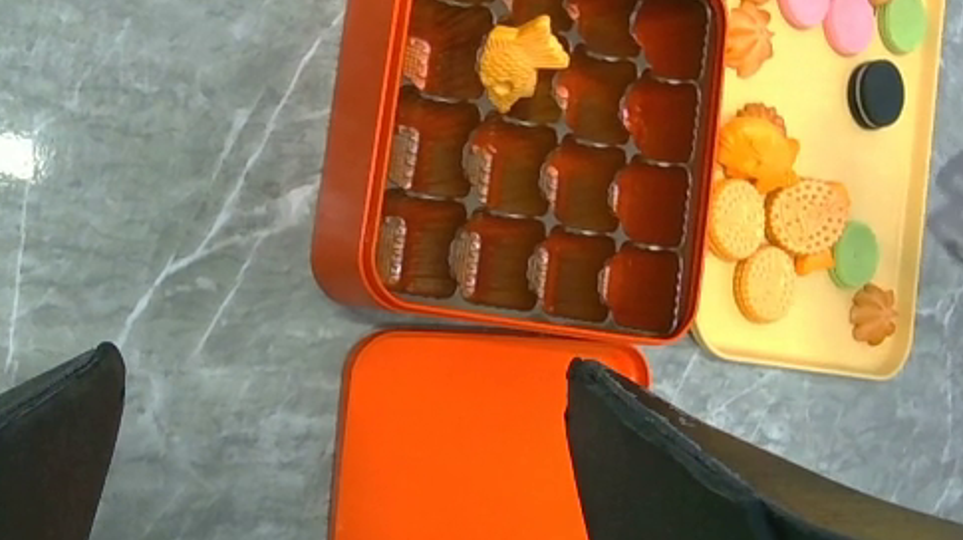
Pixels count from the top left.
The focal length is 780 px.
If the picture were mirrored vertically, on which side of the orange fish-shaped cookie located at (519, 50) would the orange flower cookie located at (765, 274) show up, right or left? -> right
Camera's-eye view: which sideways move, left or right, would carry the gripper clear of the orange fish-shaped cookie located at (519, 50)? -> left
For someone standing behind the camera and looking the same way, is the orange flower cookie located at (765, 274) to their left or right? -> right
